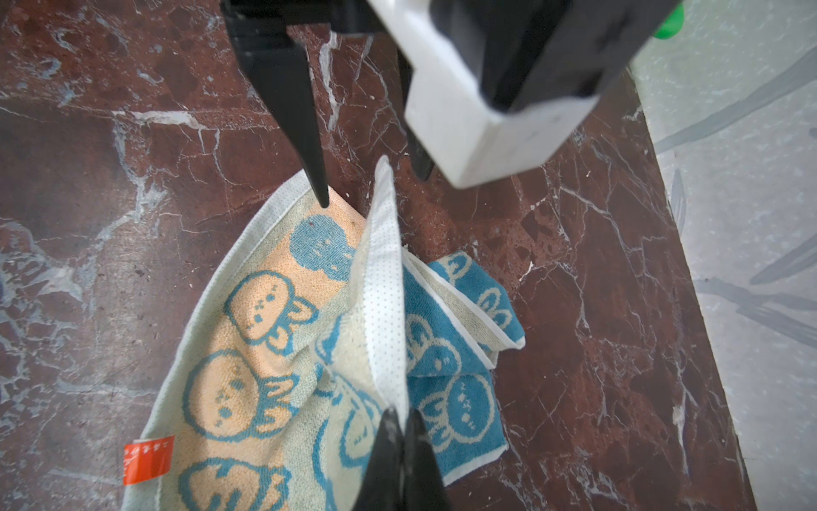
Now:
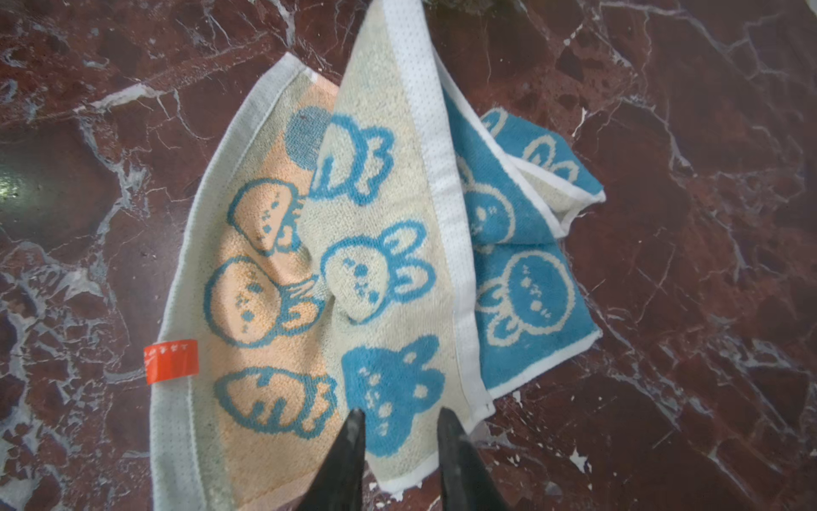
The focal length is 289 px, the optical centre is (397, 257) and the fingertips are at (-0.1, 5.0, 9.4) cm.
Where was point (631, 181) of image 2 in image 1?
[550, 327]
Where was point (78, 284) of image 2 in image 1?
[59, 282]
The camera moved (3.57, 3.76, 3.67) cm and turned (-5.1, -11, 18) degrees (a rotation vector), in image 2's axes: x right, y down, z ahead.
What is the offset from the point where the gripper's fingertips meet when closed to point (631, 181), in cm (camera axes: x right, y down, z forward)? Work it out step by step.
Same point in image 1: (550, 327)
Lens distortion: small, but non-square pixels can throw off triangulation
Estimated depth ≈ 21.8 cm
Right of the camera ≈ 17.7 cm
Down from the camera ≈ -5.4 cm
From the fingertips = (right, down, depth) − fingertips = (17.7, -5.4, 21.8) − (-0.1, 5.0, 9.4) = (17.8, -10.4, 12.4) cm
Between the fingers? no
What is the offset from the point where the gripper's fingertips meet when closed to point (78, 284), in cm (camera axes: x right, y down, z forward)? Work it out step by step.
Same point in image 1: (59, 282)
Lens distortion: small
Without the rotation = (59, 282) rotated by (5.1, 11, -18) degrees = (186, 332)
Parallax in x = 186 − 78 = 108 px
Pixels from centre = 186 − 397 = -211 px
Depth = (focal length × move right − pixels from centre × move ahead) ÷ parallax = (289 × 3.57 − (-211) × 3.67) ÷ 108 = (1031.73 − (-774.37)) ÷ 108 = 1806.1 ÷ 108 = 16.7 cm
Right of the camera = (x − centre x) × depth ÷ focal length = (78 − 397) × 16.7 ÷ 289 = -18.4 cm
Down from the camera = (y − centre y) × depth ÷ focal length = (284 − 257) × 16.7 ÷ 289 = 1.6 cm
From the fingertips = (right, down, depth) − fingertips = (-18.4, 1.6, 16.7) − (-0.1, 5.0, 9.4) = (-18.3, -3.4, 7.3) cm
Between the fingers? no
